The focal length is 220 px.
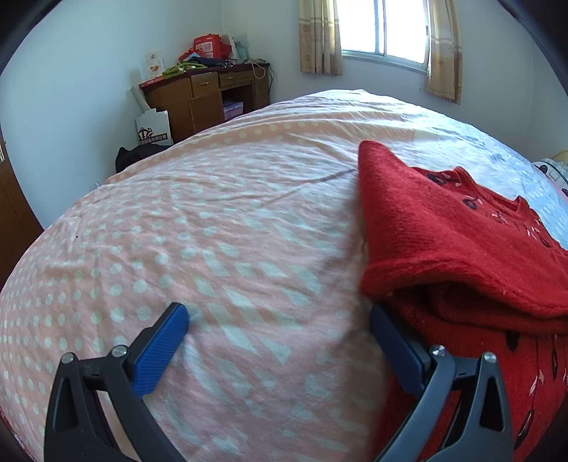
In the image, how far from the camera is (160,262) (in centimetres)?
12.8

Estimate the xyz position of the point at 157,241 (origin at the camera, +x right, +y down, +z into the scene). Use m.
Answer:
(-0.087, -0.002, 0.141)

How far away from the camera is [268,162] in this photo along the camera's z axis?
8.39 inches

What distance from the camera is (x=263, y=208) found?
0.161 metres

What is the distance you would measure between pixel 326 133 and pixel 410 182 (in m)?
0.171

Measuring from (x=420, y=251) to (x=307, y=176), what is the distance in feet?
0.418

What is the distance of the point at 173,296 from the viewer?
11.0 centimetres

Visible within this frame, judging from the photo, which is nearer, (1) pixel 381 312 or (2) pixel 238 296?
(1) pixel 381 312

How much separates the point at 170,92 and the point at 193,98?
21.7 centimetres

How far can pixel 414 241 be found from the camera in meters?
0.094

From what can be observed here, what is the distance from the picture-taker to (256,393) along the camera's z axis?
0.078 meters

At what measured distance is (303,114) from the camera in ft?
1.095

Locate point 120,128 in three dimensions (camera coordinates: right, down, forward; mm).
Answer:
(-1216, -893, 1183)

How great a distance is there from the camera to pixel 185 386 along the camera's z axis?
0.078 m

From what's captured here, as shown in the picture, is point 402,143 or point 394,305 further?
point 402,143

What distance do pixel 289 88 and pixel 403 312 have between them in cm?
236.1
